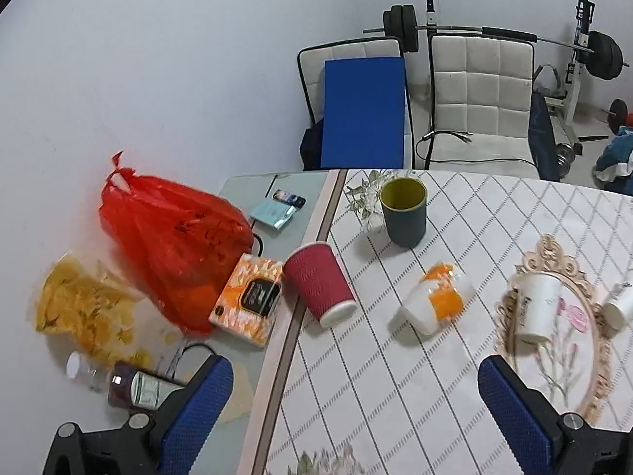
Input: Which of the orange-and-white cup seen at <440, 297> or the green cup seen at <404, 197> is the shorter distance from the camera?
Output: orange-and-white cup
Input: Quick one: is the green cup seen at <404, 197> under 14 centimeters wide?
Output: yep
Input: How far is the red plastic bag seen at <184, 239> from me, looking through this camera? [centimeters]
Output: 43.2
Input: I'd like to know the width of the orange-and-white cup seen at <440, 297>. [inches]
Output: 2.7
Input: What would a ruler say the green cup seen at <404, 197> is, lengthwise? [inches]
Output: 4.4
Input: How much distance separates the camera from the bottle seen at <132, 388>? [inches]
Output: 11.6
